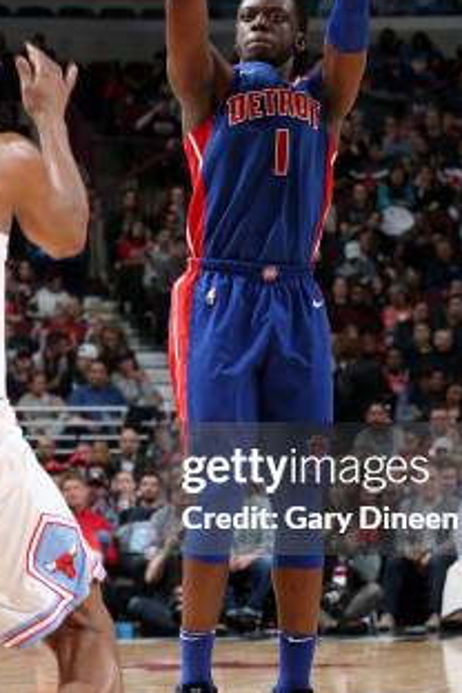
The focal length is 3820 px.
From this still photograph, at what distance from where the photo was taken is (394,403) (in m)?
30.6

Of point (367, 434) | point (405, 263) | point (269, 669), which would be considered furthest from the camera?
point (405, 263)

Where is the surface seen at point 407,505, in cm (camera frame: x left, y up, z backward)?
(-124, -111, -2682)

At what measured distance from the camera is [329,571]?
2716 centimetres

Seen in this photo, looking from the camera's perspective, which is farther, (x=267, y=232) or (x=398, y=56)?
(x=398, y=56)

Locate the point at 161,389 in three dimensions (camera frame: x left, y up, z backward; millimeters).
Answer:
(658, -407, -35928)

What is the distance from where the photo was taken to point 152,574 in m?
26.4

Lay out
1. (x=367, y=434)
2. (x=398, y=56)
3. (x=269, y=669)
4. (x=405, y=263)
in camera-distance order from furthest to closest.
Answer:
(x=398, y=56) > (x=405, y=263) > (x=367, y=434) > (x=269, y=669)

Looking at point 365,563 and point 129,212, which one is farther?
point 129,212

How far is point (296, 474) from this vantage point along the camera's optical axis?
1303cm

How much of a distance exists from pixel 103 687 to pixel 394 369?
22.2 meters

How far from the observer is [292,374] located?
11566 mm

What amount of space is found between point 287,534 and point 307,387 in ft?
2.06

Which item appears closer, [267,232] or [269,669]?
[267,232]

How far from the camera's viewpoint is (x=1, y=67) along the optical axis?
42202 mm

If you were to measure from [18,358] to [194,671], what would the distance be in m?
20.6

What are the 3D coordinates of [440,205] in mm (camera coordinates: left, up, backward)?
(-2103, 1413, -38220)

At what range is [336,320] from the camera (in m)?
33.8

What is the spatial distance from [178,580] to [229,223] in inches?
601

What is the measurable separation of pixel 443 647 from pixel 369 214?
42.2 feet

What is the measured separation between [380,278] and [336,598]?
9.08 metres

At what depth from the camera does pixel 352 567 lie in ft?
89.1

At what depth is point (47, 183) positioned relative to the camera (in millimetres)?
9013
